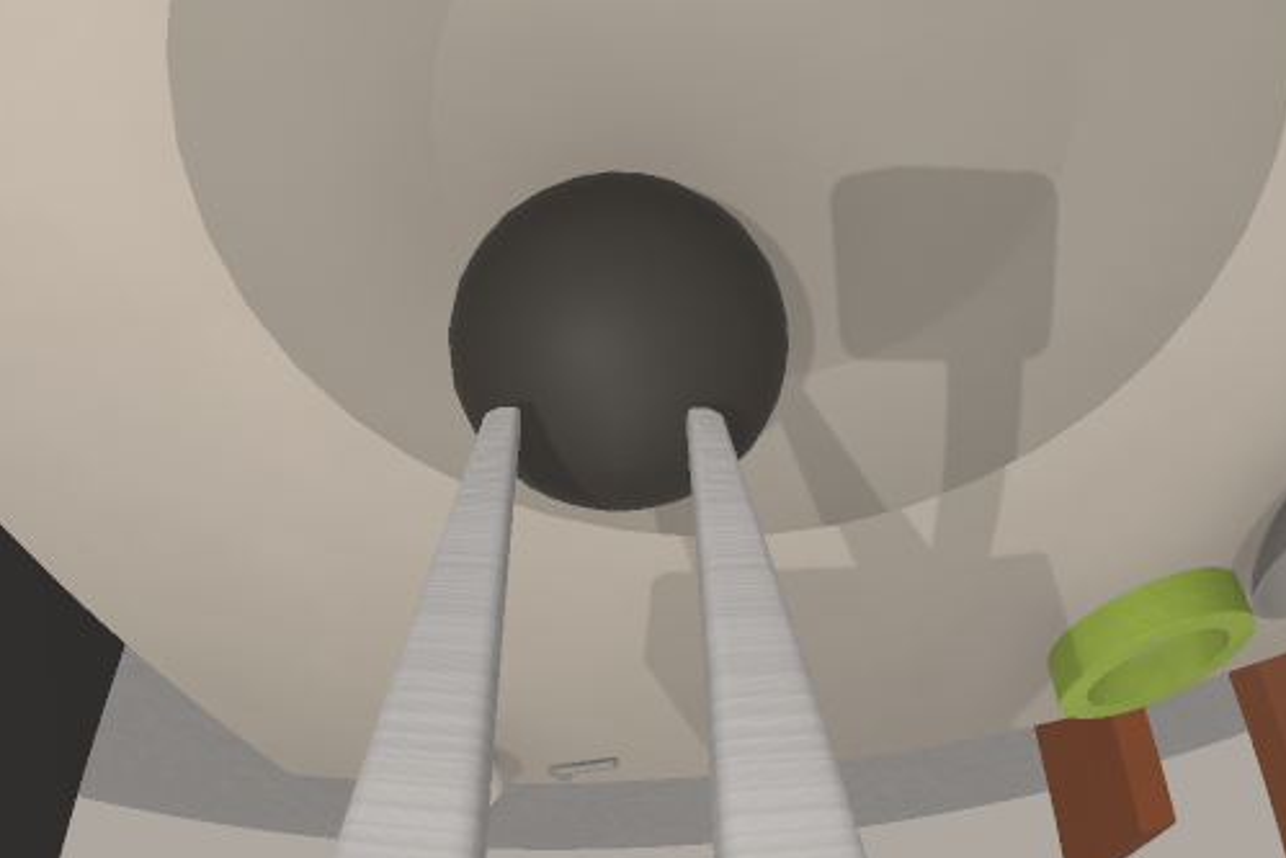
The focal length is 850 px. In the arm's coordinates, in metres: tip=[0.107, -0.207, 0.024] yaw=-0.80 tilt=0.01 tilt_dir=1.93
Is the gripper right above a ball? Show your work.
Ball: pixel (617, 336)
Where the gripper would land: (604, 408)
Offset right in the picture ≈ 0.001 m
Offset up in the picture ≈ 0.010 m
Picture right, in the arm's axes = (cos(yaw), sin(yaw)) = (cos(-0.80), sin(-0.80)) = (0.697, -0.717)
Picture up, in the arm's axes = (-sin(yaw), cos(yaw)) = (0.717, 0.697)
Move = offset right · picture right + offset up · picture up = 0.001 · (0.697, -0.717) + 0.010 · (0.717, 0.697) = (0.008, 0.006) m
Target = tip + move = (0.107, -0.207) + (0.008, 0.006) = (0.115, -0.201) m
Length of the move = √(0.008² + 0.006²) = 0.010 m
Lined up (within 0.02 m)? 0.010 < 0.02, so yes
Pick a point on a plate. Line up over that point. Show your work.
Plate: pixel (753, 19)
Where the gripper would land: (604, 408)
Offset right in the picture ≈ 0.027 m
Offset up in the picture ≈ 0.039 m
Picture right, in the arm's axes = (cos(yaw), sin(yaw)) = (cos(-0.80), sin(-0.80)) = (0.697, -0.717)
Picture up, in the arm's axes = (-sin(yaw), cos(yaw)) = (0.717, 0.697)
Move = offset right · picture right + offset up · picture up = 0.027 · (0.697, -0.717) + 0.039 · (0.717, 0.697) = (0.047, 0.008) m
Target = tip + move = (0.107, -0.207) + (0.047, 0.008) = (0.154, -0.199) m
Length of the move = √(0.047² + 0.008²) = 0.048 m
Lined up before moving (within 0.02 m)? 0.048 ≥ 0.02, so no
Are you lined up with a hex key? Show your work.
Hex key: pixel (581, 766)
Where the gripper would land: (604, 408)
Offset right in the picture ≈ -0.010 m
Offset up in the picture ≈ -0.361 m
Picture right, in the arm's axes = (cos(yaw), sin(yaw)) = (cos(-0.80), sin(-0.80)) = (0.697, -0.717)
Picture up, in the arm's axes = (-sin(yaw), cos(yaw)) = (0.717, 0.697)
Move = offset right · picture right + offset up · picture up = -0.010 · (0.697, -0.717) + (-0.361) · (0.717, 0.697) = (-0.266, -0.244) m
Target = tip + move = (0.107, -0.207) + (-0.266, -0.244) = (-0.159, -0.451) m
Length of the move = √((-0.266)² + (-0.244)²) = 0.361 m
Lined up (within 0.02 m)? 0.361 ≥ 0.02, so no
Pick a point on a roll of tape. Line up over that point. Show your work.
Roll of tape: pixel (1142, 627)
Where the gripper would land: (604, 408)
Offset right in the picture ≈ 0.229 m
Offset up in the picture ≈ -0.193 m
Picture right, in the arm's axes = (cos(yaw), sin(yaw)) = (cos(-0.80), sin(-0.80)) = (0.697, -0.717)
Picture up, in the arm's axes = (-sin(yaw), cos(yaw)) = (0.717, 0.697)
Move = offset right · picture right + offset up · picture up = 0.229 · (0.697, -0.717) + (-0.193) · (0.717, 0.697) = (0.021, -0.299) m
Target = tip + move = (0.107, -0.207) + (0.021, -0.299) = (0.128, -0.506) m
Length of the move = √(0.021² + (-0.299)²) = 0.300 m
Lined up before moving (within 0.02 m)? 0.300 ≥ 0.02, so no
